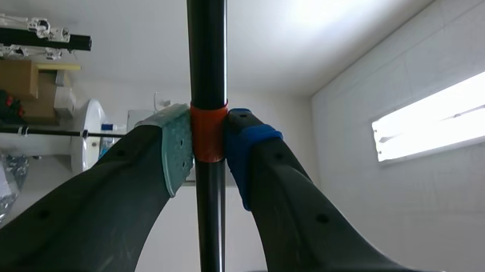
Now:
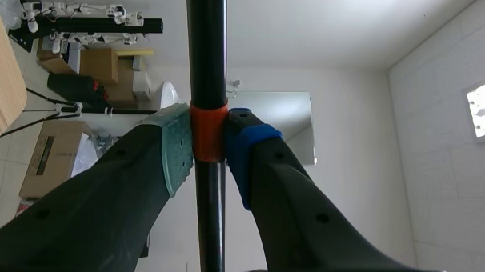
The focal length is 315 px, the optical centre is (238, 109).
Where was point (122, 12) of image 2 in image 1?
[45, 26]
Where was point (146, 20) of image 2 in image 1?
[72, 36]
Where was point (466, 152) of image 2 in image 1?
[371, 174]
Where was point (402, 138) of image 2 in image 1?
[321, 160]
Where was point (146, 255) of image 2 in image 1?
out of view
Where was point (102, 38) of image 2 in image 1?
[20, 51]
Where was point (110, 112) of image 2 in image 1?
[24, 132]
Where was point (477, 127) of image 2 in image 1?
[379, 152]
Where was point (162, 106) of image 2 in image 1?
[86, 125]
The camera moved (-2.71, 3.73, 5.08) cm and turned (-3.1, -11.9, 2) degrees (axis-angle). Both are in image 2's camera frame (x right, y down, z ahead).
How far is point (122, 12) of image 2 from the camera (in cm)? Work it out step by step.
In image 1: (45, 26)
Lens distortion: small
With the camera's turn undone = (45, 26) rotated by (3.1, 11.9, -2) degrees = (121, 22)
Parallax in y = 22 - 12 = 10 px
Pixels from centre = 22 - 109 = -87 px
Depth = (focal length · move down - pixels from centre · move ahead) / parallax = (315 · 3.73 - (-87) · 5.08) / 10 = (1174.95 - (-441.96)) / 10 = 1616.91 / 10 = 161.7 cm
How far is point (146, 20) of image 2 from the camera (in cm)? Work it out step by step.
In image 1: (72, 36)
Lens distortion: small
With the camera's turn undone = (72, 36) rotated by (3.1, 11.9, -2) degrees = (144, 29)
Parallax in y = 29 - 20 = 9 px, too small to triangulate
Depth by eye ≈ 170.7 cm
